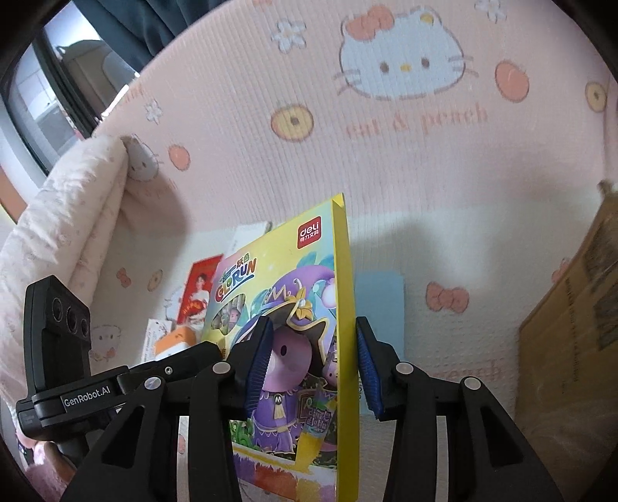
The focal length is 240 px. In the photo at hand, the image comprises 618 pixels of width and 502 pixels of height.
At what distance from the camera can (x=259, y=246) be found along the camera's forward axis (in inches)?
6.73

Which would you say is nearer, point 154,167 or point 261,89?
point 261,89

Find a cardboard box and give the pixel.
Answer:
(575,328)

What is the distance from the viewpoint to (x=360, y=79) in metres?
0.256

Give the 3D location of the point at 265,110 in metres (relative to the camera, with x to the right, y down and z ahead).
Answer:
(-0.072, -0.237, 0.319)

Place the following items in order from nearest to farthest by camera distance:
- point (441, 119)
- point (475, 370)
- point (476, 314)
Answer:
1. point (475, 370)
2. point (476, 314)
3. point (441, 119)

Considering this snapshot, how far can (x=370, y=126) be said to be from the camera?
29.5 cm

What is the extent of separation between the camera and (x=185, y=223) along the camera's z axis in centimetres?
53.3

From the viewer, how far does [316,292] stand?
12.2cm

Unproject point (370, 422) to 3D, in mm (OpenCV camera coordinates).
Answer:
(62, 166, 195)

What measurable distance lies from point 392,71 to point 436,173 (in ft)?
0.530

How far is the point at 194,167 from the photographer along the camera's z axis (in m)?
0.427

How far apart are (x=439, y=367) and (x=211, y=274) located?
0.387 metres

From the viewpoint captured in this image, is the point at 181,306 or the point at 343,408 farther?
the point at 181,306

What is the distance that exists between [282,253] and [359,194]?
24.5 centimetres

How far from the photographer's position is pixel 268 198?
0.408 meters

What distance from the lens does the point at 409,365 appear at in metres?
0.077

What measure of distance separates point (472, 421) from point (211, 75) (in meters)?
0.483
